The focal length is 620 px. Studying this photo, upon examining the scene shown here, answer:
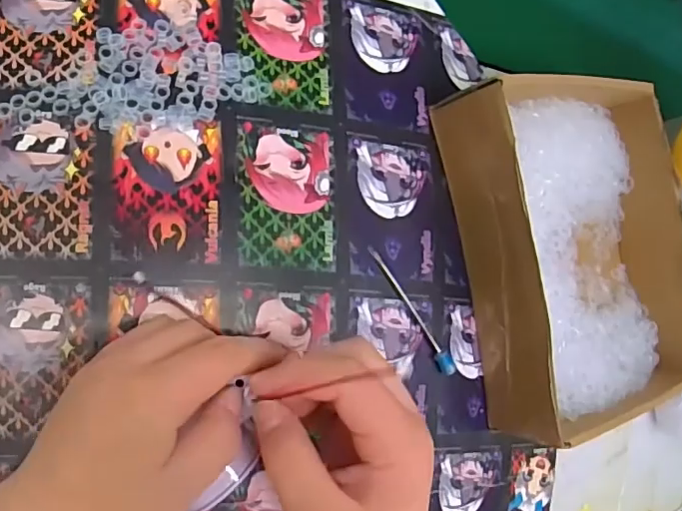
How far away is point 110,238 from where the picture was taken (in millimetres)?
294

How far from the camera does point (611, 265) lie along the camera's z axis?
44.1 cm

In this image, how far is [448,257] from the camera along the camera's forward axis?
1.244ft

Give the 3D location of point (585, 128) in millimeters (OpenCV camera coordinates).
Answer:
(170, -91, 390)

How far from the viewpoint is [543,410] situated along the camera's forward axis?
330 millimetres

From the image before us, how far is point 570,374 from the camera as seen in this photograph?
0.361 meters

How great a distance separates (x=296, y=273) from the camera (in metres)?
0.334

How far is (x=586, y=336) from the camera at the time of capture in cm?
39.1

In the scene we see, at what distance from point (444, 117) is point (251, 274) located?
157 mm

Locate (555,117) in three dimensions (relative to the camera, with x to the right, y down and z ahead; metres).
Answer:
(0.143, -0.092, 0.375)

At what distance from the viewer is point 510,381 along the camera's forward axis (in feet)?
1.173

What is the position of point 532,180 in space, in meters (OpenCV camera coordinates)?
(0.120, -0.049, 0.366)

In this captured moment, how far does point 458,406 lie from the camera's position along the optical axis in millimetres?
376

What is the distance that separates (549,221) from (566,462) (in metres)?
0.167
